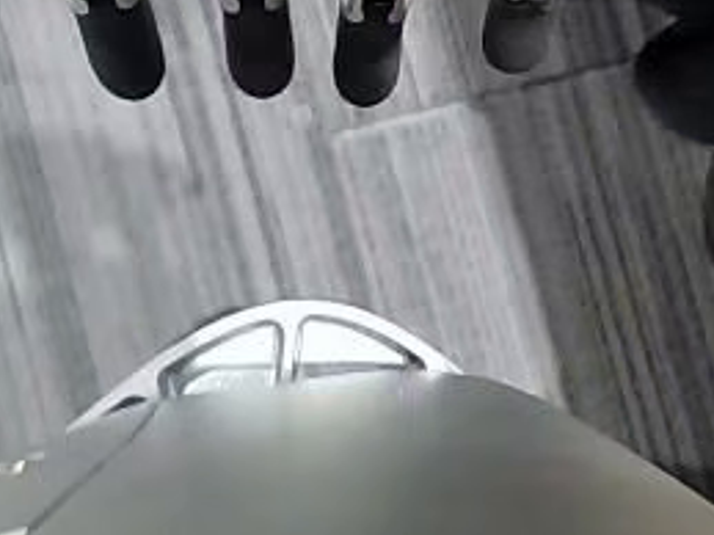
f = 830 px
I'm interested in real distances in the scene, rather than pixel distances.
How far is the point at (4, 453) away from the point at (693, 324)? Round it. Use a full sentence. The actual distance between the point at (4, 453) and the point at (693, 324) is close to 45 centimetres.
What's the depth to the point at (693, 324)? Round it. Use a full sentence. Judging by eye, the point at (693, 324) is 56 centimetres from the camera.
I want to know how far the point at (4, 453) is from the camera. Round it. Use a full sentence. The point at (4, 453) lies at roughly 51 centimetres from the camera.
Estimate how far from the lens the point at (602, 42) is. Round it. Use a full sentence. From the lens, the point at (602, 42) is about 56 centimetres away.
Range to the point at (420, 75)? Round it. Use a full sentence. In camera coordinates, the point at (420, 75) has a depth of 55 centimetres.
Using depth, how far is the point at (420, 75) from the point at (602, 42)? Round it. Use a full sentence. The distance separating the point at (420, 75) and the point at (602, 42) is roughly 13 centimetres.
